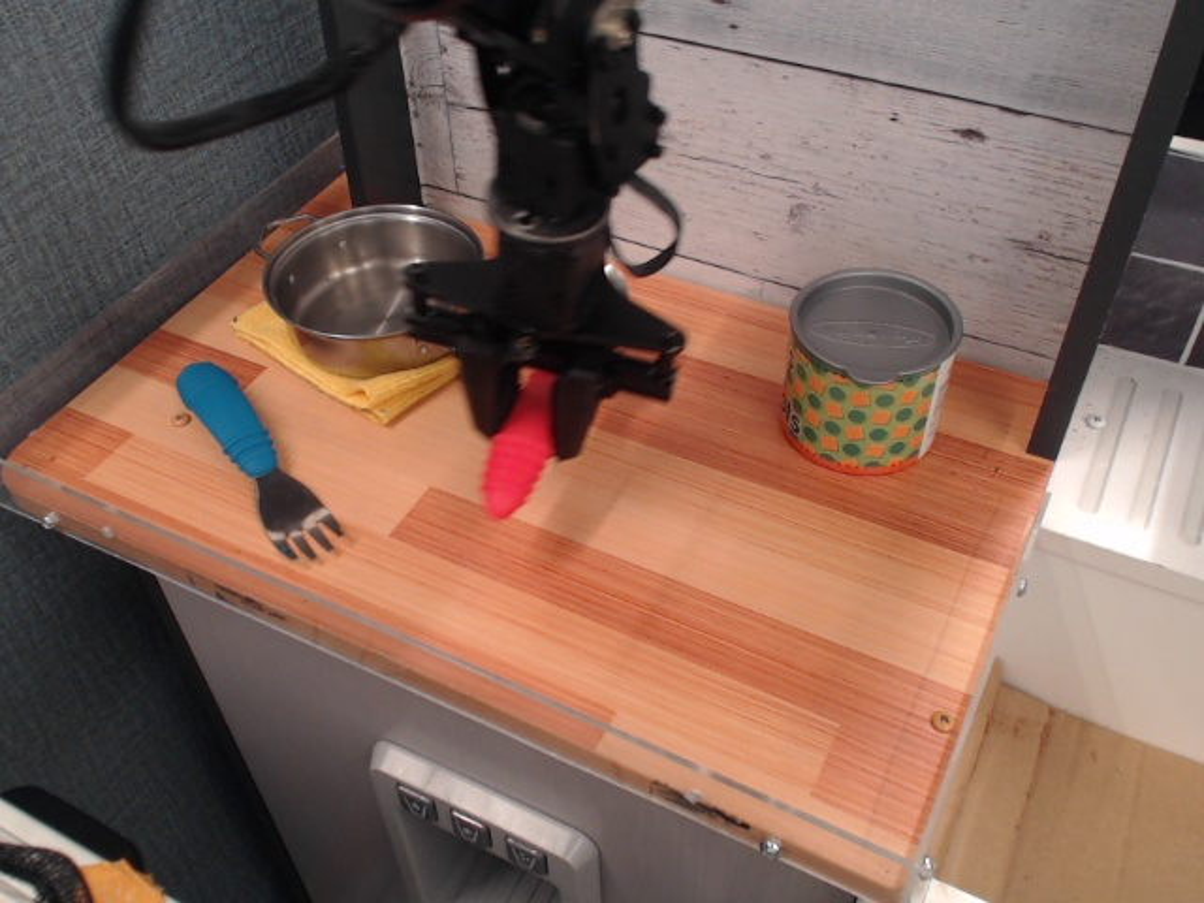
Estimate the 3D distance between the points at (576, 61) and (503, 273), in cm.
9.8
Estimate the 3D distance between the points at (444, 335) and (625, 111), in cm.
12.1
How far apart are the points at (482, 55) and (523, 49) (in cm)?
5.9
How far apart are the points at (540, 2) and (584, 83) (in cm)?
3.3
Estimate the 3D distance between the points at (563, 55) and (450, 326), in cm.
14.5
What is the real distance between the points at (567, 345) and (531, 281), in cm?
4.1
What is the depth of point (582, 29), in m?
0.292
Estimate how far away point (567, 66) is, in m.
0.296
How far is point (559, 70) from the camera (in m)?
0.295
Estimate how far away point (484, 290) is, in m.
0.404
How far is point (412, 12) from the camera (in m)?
0.245
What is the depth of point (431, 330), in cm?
42.1
